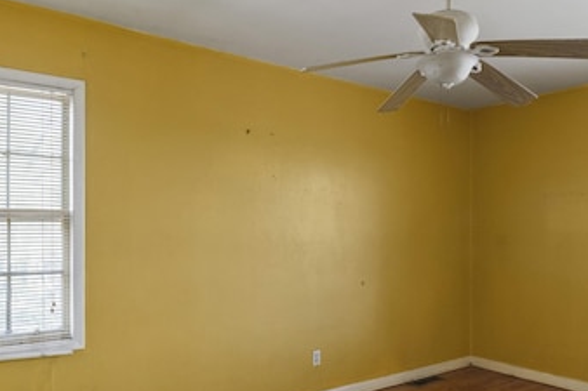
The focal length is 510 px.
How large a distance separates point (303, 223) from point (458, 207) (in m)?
1.89

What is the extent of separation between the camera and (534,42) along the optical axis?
2151mm

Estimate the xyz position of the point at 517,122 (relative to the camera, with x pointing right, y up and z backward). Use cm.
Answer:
(216, 70, -475)

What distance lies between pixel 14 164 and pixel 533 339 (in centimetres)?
429

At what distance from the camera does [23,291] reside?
10.4ft

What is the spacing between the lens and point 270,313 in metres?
3.93

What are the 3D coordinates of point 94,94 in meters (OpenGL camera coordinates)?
(-1.18, 0.59, -3.40)

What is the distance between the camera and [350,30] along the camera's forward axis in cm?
331

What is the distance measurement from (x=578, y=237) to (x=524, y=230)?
1.79 feet

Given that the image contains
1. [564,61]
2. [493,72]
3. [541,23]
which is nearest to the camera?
[493,72]

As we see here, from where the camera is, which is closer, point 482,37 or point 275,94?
point 482,37

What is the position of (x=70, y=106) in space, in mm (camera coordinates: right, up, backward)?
(-1296, 507, -3351)

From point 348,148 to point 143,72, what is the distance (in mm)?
1697

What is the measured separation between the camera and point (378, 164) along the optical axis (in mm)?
4579

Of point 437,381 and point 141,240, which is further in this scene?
point 437,381

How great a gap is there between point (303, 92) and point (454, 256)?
2.27m

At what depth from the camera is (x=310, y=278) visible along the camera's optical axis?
163 inches

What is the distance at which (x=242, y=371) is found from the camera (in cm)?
375

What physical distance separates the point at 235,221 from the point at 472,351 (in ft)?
9.76

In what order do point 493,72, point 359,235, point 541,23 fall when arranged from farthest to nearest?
1. point 359,235
2. point 541,23
3. point 493,72

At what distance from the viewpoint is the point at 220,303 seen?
3720 mm

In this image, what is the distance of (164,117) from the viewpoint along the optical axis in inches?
142
